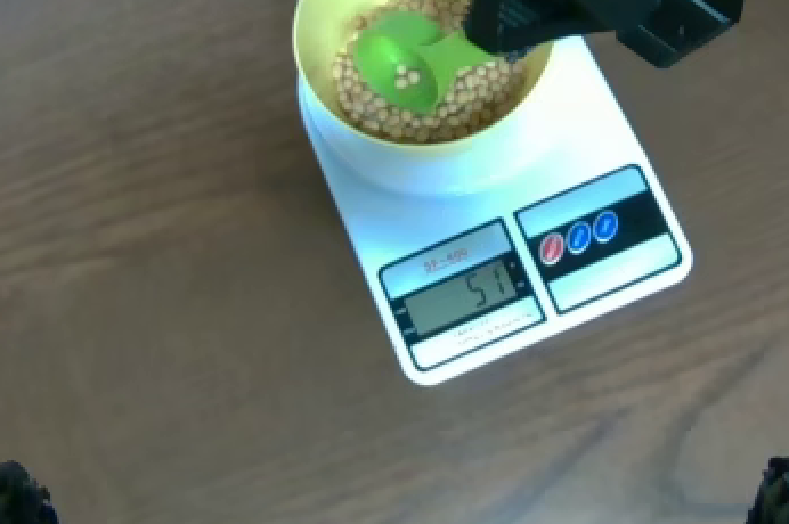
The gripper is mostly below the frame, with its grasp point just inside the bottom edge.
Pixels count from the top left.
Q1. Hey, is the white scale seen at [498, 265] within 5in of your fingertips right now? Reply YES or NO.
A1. NO

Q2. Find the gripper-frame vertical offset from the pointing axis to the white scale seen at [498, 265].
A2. 3.6in down

